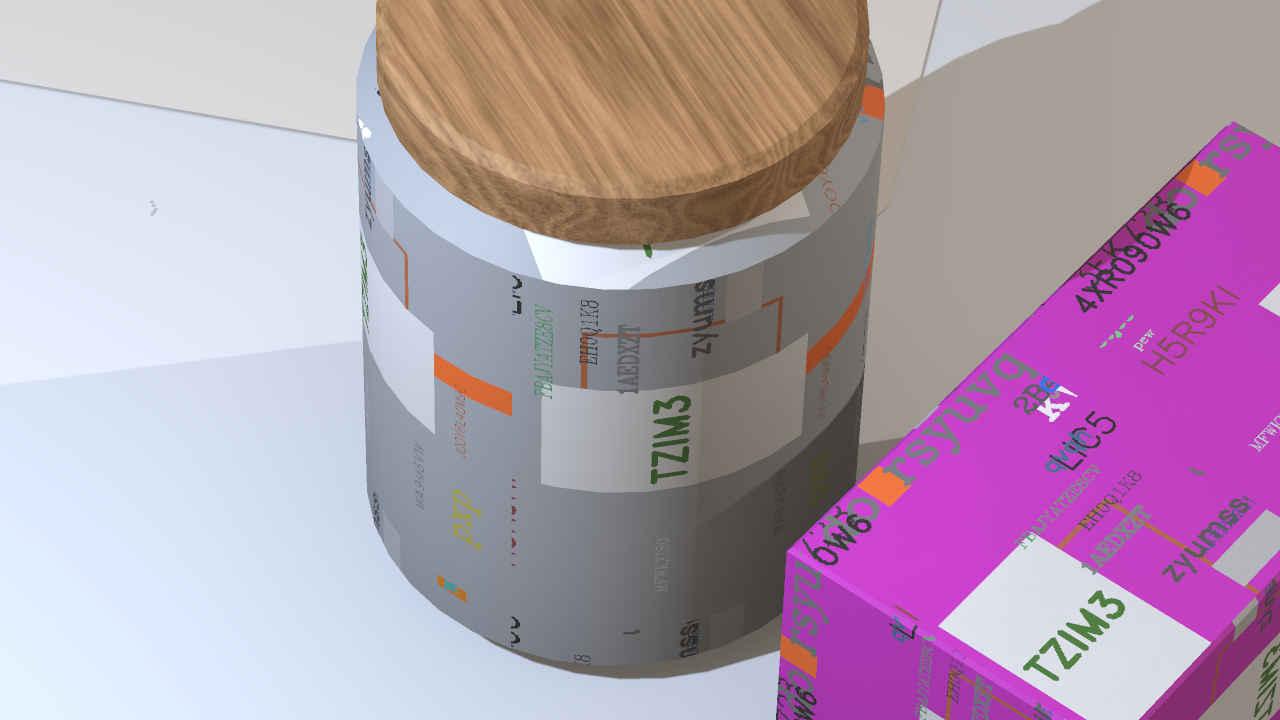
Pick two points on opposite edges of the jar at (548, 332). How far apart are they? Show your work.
Physical span ≈ 8.8 cm
Opposite edges: (363, 332), (867, 332)
Span in pixels = 867 - 363 = 504 px
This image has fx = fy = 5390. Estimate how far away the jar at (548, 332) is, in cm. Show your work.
Distance = focal length * physical span / span in pixels = 5390 * 8.8 / 504 = 94.1 cm
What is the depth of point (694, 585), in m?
0.944
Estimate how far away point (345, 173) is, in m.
1.042
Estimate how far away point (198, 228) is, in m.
1.032
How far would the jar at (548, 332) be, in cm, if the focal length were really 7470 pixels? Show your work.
Distance = focal length * physical span / span in pixels = 7470 * 8.8 / 504 = 130.4 cm
